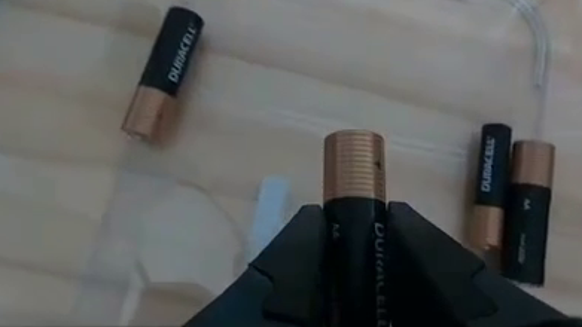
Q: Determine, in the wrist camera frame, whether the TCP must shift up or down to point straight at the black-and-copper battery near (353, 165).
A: Up.
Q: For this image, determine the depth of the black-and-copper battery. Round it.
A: Around 4in.
